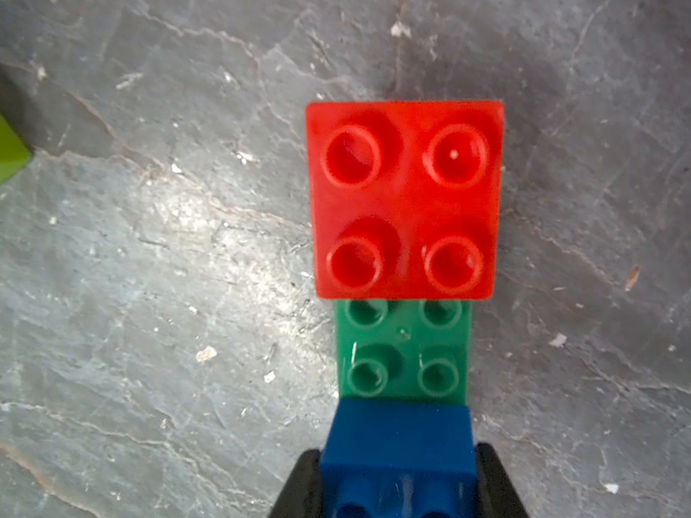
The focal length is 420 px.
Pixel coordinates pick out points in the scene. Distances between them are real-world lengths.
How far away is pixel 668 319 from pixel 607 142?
0.05m

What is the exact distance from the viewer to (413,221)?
7.0cm

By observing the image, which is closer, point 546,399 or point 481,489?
point 481,489

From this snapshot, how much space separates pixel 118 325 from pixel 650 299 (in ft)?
0.49

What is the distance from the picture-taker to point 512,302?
0.11 metres

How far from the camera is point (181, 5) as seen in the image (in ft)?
0.33

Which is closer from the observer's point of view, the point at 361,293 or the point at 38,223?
the point at 361,293

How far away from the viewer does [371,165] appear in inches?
2.70

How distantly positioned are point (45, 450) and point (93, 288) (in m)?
0.06

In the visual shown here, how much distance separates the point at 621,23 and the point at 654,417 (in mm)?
103

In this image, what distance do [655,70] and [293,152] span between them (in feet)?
0.29

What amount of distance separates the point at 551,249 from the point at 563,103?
0.04 meters

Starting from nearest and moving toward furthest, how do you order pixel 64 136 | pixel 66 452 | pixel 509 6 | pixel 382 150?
pixel 382 150
pixel 509 6
pixel 64 136
pixel 66 452

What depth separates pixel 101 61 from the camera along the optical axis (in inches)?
4.25

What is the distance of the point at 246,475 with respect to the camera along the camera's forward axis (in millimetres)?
138

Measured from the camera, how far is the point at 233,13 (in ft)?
0.33

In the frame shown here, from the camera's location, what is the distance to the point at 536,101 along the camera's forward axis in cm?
9.6

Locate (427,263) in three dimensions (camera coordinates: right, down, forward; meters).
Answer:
(0.014, 0.001, 0.070)

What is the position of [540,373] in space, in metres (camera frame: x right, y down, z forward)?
(0.057, 0.031, 0.116)

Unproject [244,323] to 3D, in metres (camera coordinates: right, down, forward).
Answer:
(-0.028, 0.017, 0.123)

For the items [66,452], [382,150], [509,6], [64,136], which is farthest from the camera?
[66,452]

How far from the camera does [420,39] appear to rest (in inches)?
3.78

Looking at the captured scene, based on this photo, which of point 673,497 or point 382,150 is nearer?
point 382,150
